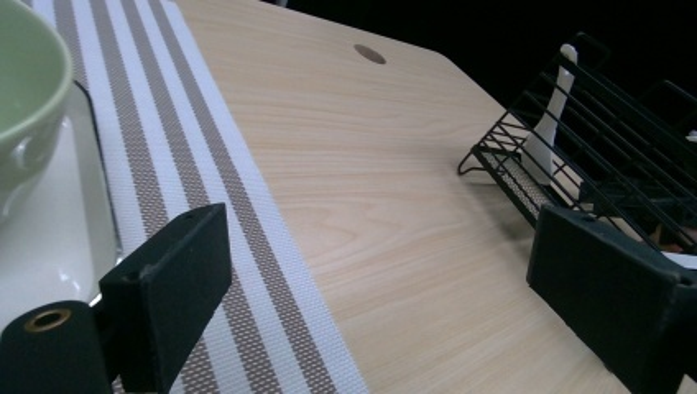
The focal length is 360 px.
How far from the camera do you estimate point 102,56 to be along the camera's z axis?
239 mm

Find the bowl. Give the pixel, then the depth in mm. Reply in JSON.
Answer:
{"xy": [23, 84], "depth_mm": 134}

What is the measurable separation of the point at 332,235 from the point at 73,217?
0.128 m

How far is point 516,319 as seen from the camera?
237 mm

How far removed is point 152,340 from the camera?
61 millimetres

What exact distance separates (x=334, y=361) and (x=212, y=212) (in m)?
0.109

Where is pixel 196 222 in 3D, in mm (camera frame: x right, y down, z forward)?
(-33, 6, 78)

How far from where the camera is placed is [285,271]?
0.183 meters

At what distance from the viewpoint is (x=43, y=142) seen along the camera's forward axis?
0.108m

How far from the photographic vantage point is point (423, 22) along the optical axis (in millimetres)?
1523

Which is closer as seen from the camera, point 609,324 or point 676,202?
point 609,324

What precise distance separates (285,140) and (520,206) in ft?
0.651

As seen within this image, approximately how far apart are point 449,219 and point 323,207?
0.113 metres

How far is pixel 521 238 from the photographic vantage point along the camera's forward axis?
315 millimetres

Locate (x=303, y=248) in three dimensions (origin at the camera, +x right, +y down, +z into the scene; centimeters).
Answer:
(-2.4, 2.9, 20.0)

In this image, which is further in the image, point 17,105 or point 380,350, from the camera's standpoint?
point 380,350

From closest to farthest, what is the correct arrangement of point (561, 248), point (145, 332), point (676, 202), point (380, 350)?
point (145, 332)
point (561, 248)
point (380, 350)
point (676, 202)

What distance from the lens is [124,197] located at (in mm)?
172
